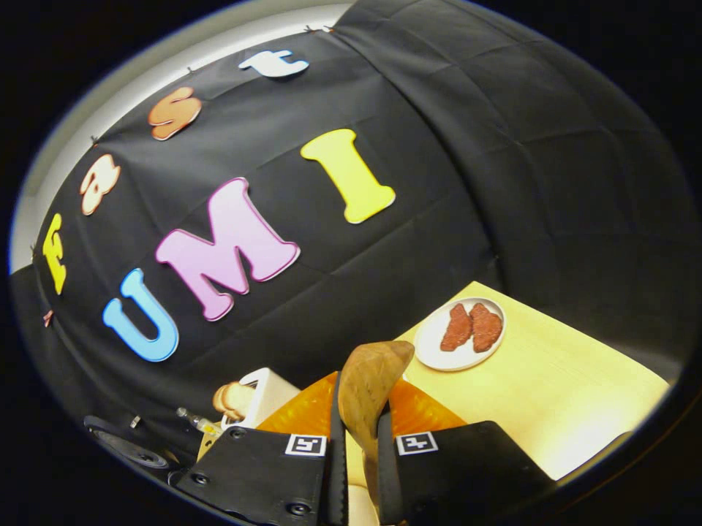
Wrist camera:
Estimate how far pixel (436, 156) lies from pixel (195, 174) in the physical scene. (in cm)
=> 77.8 centimeters
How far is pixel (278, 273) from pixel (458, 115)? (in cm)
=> 81.3 centimeters
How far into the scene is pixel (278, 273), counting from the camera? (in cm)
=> 61.7 centimeters
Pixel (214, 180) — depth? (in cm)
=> 54.1 centimeters
